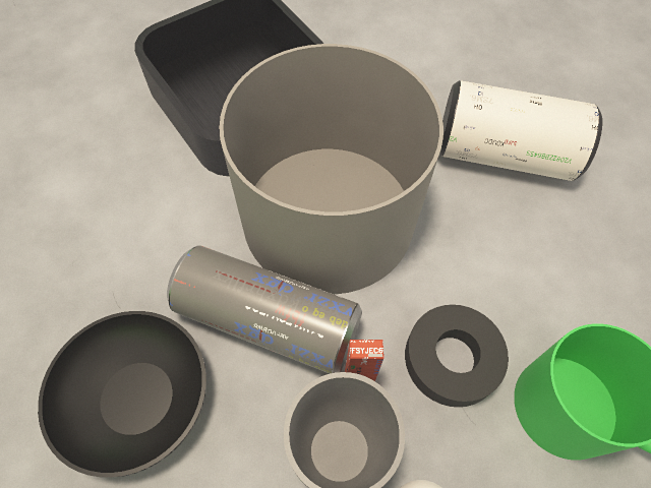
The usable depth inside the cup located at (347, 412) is 74 millimeters.
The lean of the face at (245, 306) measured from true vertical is 64°.
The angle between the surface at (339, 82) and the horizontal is 90°.
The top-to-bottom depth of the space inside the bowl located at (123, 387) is 29 millimeters.
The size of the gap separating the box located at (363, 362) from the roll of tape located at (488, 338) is 26 millimeters.
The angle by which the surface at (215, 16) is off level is 90°.
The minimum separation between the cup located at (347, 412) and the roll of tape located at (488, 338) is 43 millimeters.
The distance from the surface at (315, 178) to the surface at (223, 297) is 156 millimeters.
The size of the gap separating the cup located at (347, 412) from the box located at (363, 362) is 9 millimeters.
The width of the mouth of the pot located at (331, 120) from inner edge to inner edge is 143 millimeters.
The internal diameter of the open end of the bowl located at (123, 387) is 104 millimeters.
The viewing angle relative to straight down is 29°.
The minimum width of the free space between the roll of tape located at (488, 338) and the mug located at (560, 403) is 12 millimeters.
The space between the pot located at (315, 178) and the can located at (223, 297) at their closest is 6 millimeters.
